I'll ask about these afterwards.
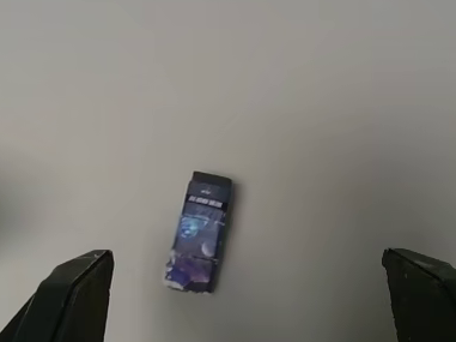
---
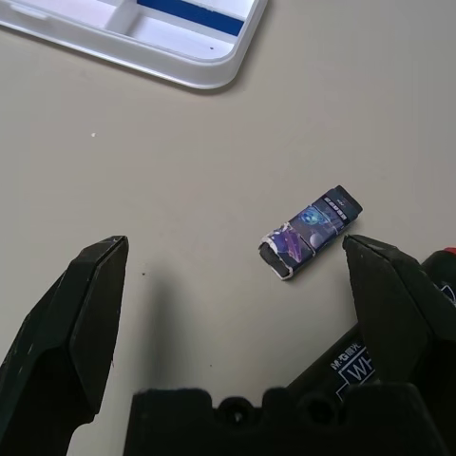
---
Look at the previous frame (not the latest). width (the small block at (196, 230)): 18 millimeters.
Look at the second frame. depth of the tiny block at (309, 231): 147 millimeters.
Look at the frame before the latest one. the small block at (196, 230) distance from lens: 166 millimeters.
